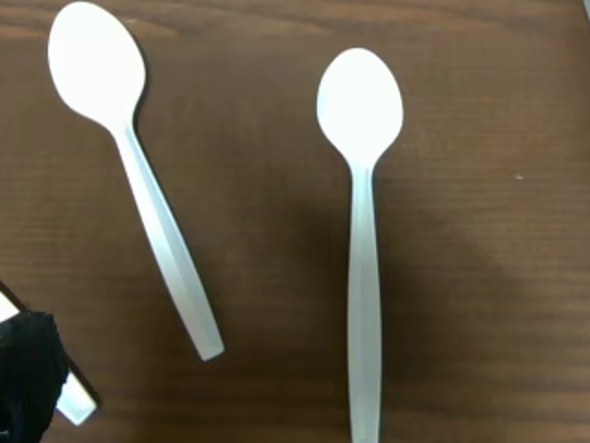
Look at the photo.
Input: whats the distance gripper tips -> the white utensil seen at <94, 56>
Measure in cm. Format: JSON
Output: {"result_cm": 21.1}
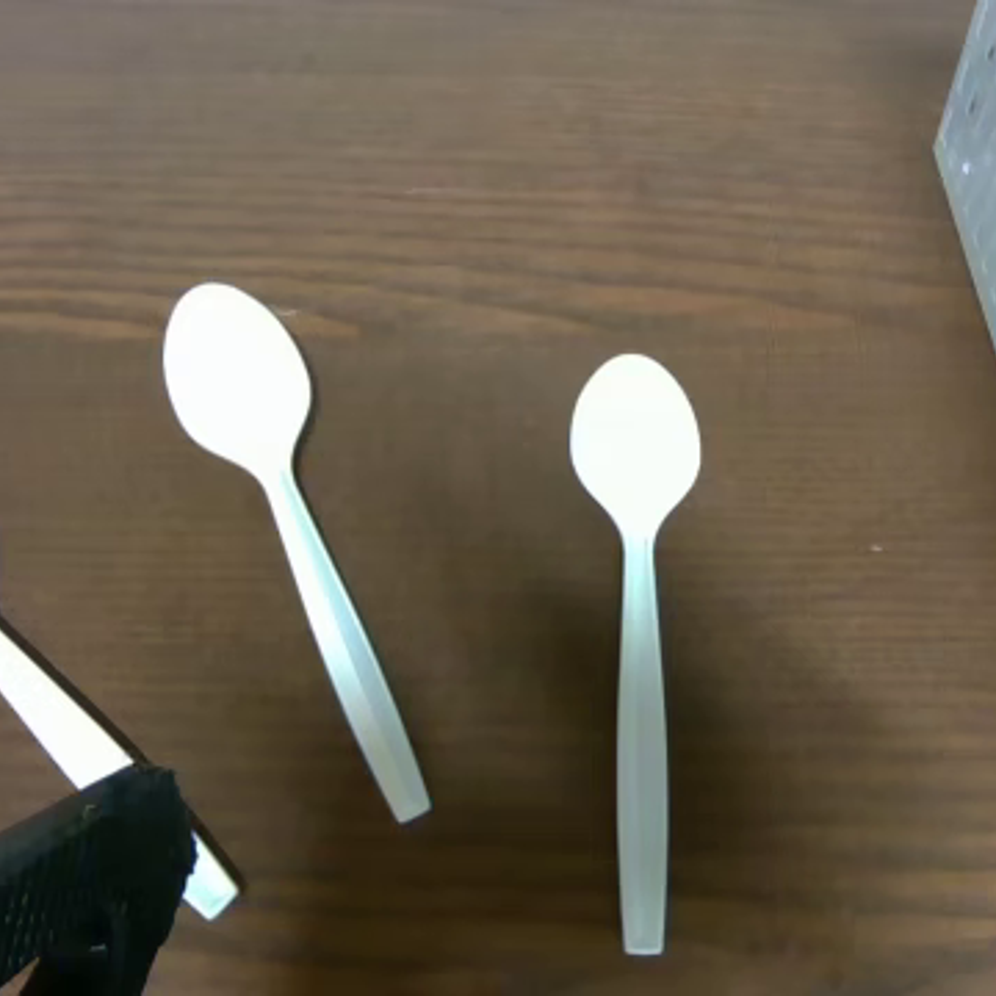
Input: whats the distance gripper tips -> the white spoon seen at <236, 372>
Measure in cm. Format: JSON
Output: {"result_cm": 20.7}
